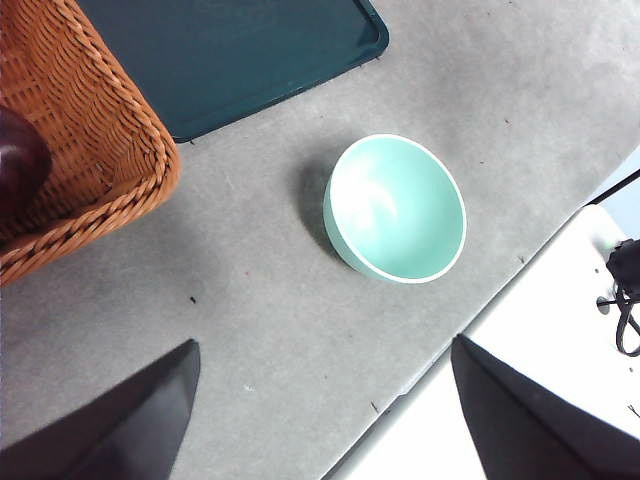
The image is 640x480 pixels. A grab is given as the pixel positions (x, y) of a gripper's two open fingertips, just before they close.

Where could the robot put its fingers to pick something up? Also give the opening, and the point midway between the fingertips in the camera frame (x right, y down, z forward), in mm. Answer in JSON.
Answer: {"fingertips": [[393, 237], [429, 292]], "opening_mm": 54, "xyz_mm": [69, 20, 374]}

